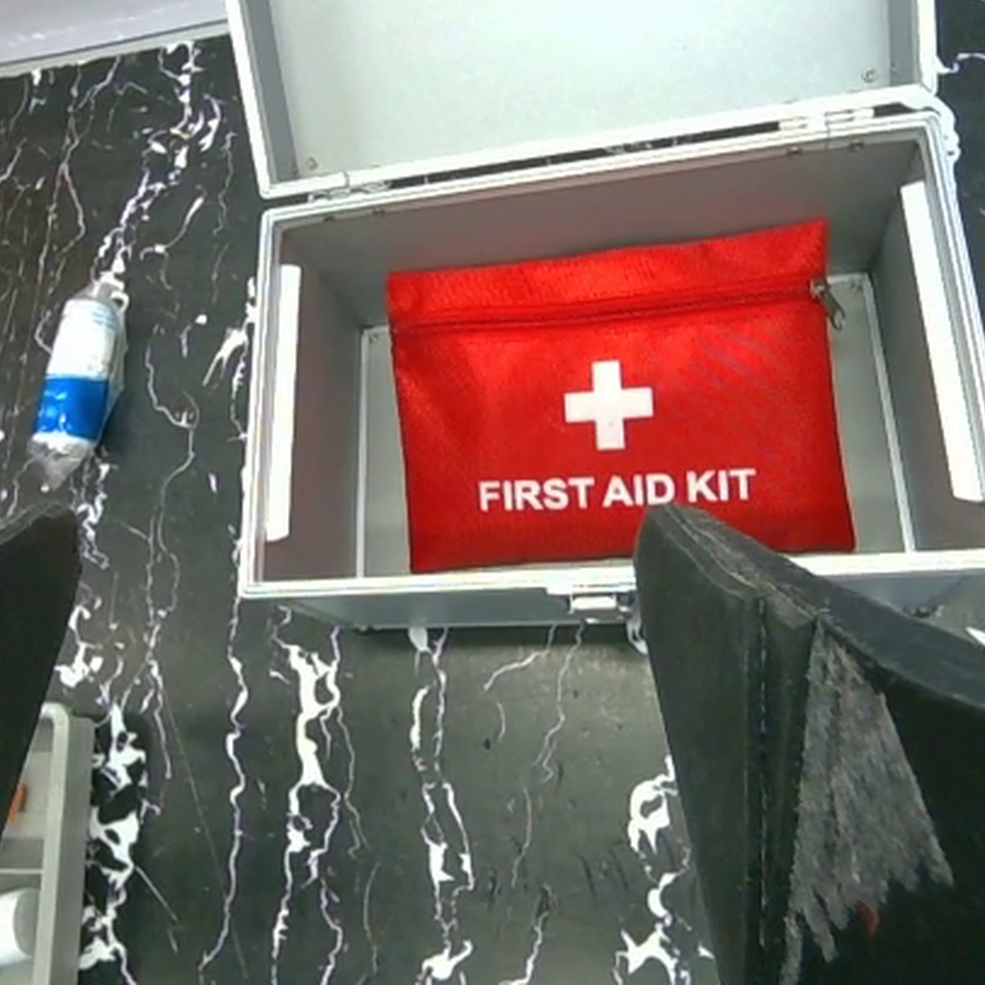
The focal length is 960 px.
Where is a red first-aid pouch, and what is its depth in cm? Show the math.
Pixel: (581, 391)
Edges: (401, 424), (831, 385)
Size in pixels = √((831 - 401)² + (424 - 385)²) = 432 px
Actual size ≈ 18.0 cm
Depth = focal length · actual size / size in pixels = 960 · 18.0 / 432 = 40.0 cm
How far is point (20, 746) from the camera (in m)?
0.126
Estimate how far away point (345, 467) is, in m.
0.448
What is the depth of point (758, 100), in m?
0.372
